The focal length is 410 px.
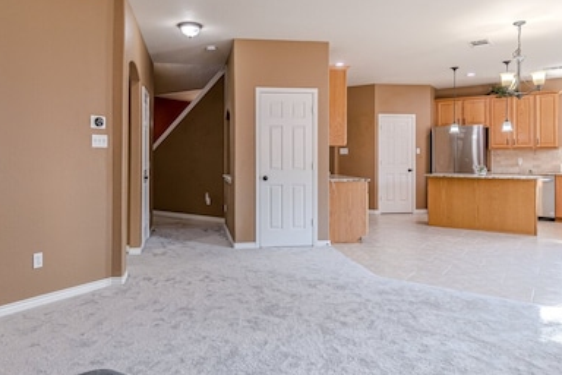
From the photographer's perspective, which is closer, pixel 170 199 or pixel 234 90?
pixel 234 90

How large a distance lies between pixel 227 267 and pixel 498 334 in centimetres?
256

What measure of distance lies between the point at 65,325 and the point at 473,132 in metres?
8.17

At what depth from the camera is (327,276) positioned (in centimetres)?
426

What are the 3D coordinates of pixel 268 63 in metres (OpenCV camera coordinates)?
(-0.19, -1.67, 5.32)

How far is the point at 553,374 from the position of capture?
2.51 metres

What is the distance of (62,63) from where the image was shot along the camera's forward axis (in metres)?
3.28

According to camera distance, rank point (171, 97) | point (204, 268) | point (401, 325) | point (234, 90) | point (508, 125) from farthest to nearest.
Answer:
1. point (171, 97)
2. point (508, 125)
3. point (234, 90)
4. point (204, 268)
5. point (401, 325)

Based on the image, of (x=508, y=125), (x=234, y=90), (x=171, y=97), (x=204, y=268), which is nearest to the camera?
(x=204, y=268)

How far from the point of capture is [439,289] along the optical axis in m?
3.95

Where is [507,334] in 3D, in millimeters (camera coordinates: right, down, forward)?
(1504, 976, 3001)

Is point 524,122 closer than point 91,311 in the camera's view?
No

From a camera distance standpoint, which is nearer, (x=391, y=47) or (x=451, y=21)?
(x=451, y=21)

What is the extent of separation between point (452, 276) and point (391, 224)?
10.5 feet

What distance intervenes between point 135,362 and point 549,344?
2608 millimetres

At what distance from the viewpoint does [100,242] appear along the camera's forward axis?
3.70 m

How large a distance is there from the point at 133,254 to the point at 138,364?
2.77m

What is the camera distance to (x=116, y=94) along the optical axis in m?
3.72

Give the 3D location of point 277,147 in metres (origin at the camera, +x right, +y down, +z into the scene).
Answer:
(-0.07, -0.55, 5.42)

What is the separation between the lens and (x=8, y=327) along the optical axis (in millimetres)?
2807

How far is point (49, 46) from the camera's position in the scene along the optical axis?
318 cm

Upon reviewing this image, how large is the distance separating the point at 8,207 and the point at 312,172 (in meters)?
3.63

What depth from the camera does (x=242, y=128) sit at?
5.30 metres
